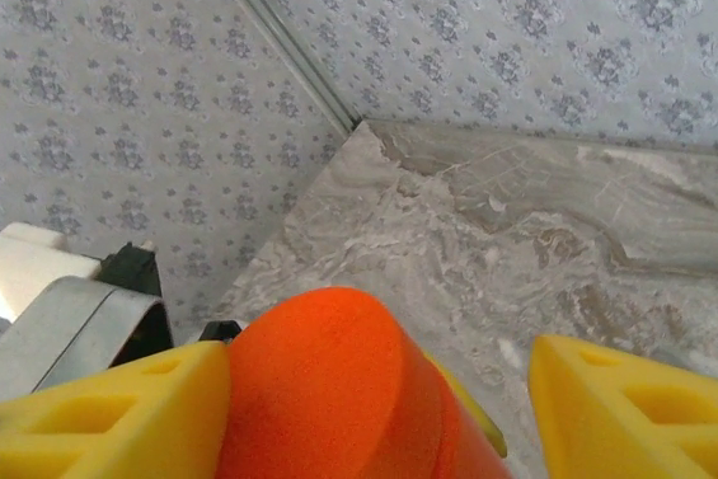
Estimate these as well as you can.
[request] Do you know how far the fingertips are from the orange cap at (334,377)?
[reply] 1.2 centimetres.
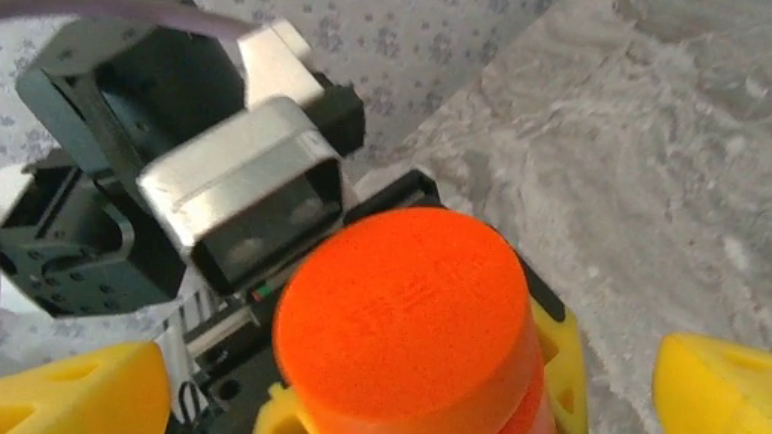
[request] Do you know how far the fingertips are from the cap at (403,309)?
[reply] 1.4 centimetres.
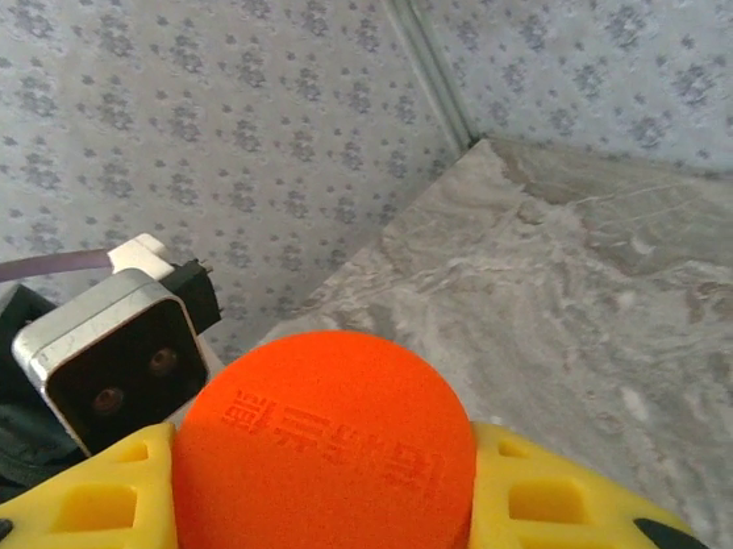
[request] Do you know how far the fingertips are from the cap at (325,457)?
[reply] 1.5 centimetres.
